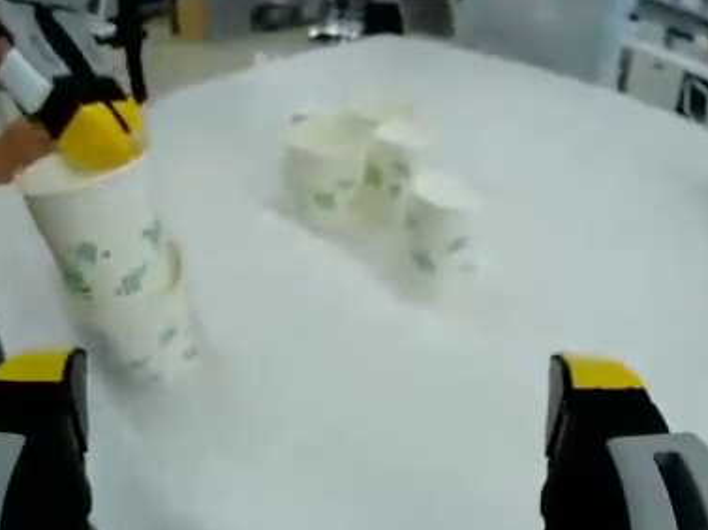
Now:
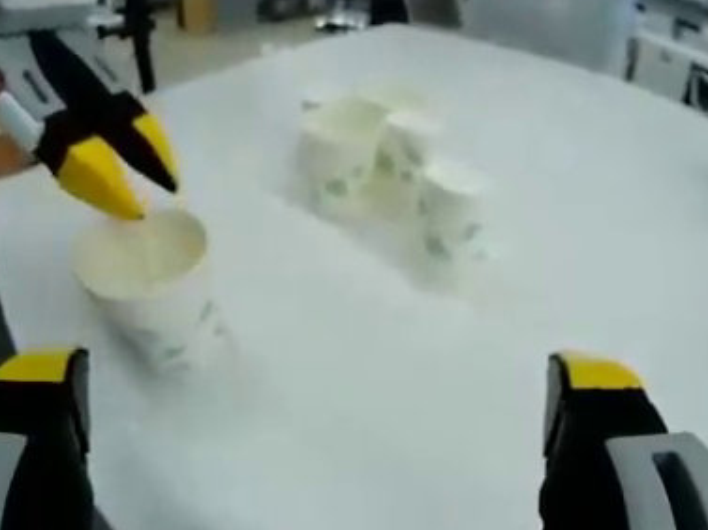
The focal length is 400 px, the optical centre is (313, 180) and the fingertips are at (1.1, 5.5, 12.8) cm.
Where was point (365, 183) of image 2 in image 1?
[353, 196]
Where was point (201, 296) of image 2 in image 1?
[189, 305]
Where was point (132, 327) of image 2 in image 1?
[118, 337]
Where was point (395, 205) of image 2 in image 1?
[383, 219]
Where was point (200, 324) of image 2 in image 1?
[187, 334]
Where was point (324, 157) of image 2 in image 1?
[313, 170]
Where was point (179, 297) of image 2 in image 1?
[163, 310]
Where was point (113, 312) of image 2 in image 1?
[99, 322]
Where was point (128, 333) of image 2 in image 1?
[114, 343]
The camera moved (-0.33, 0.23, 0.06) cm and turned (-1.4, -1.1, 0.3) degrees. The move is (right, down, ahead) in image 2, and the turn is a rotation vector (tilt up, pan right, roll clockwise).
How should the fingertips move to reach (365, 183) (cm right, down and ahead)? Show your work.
Same point in image 1: (353, 196)
Lens distortion: small
Corrected for the turn = (353, 196) rotated by (1.4, 1.1, -0.3) degrees = (361, 186)
Shift in x = 361 − 365 = -4 px, too small to triangulate
Estimated depth ≈ 33.9 cm
Right of the camera = (x − centre x) × depth / focal length = (365 − 313) × 33.9 / 400 = 4.4 cm
Down from the camera = (y − centre y) × depth / focal length = (183 − 180) × 33.9 / 400 = 0.3 cm
From the fingertips = (right, down, depth) − fingertips = (4.4, 0.3, 33.9) − (1.1, 5.5, 12.8) = (3.3, -5.2, 21.1) cm
Between the fingers? no
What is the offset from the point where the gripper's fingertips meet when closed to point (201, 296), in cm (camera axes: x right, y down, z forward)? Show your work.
Same point in image 1: (189, 305)
Lens distortion: small
Corrected for the turn = (189, 305) rotated by (1.4, 1.1, -0.3) degrees = (199, 294)
Shift in x = 199 − 201 = -2 px, too small to triangulate
Estimated depth ≈ 19.2 cm
Right of the camera ≈ -5.7 cm
Down from the camera ≈ 5.9 cm
From the fingertips = (right, down, depth) − fingertips = (-5.7, 5.9, 19.2) − (1.1, 5.5, 12.8) = (-6.8, 0.4, 6.4) cm
Between the fingers? no
